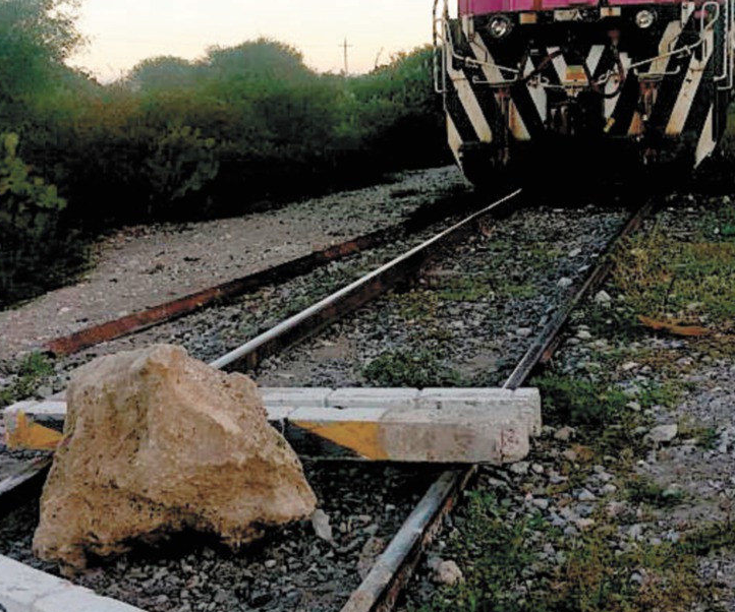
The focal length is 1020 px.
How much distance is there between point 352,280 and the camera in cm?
740

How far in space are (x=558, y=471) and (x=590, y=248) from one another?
450 centimetres

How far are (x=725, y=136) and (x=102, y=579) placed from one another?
10.4 m

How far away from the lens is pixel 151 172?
11.2 m

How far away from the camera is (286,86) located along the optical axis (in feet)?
46.1

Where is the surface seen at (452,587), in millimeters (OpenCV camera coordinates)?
(249, 816, 2989)

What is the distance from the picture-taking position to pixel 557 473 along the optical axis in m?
3.90

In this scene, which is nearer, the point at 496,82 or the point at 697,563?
the point at 697,563

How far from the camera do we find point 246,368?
5323mm

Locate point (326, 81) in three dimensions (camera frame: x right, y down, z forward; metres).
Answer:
(-0.61, -3.33, 15.12)

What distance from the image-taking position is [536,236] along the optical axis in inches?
351

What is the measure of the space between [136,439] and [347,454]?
805mm

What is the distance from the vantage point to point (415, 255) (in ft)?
25.3

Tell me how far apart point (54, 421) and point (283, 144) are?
31.7 ft

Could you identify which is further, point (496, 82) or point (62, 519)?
point (496, 82)

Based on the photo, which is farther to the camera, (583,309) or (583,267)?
(583,267)

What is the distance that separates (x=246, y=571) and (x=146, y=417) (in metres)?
0.59

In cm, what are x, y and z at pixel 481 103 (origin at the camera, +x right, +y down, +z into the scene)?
(112, -201, 1000)

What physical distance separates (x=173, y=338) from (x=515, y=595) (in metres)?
3.71

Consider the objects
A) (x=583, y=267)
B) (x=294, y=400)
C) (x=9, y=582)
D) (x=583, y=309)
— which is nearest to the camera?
(x=9, y=582)

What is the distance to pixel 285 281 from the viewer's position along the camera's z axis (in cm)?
766

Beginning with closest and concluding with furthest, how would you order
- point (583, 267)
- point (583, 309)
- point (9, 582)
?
point (9, 582) → point (583, 309) → point (583, 267)

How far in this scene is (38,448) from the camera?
13.6 feet
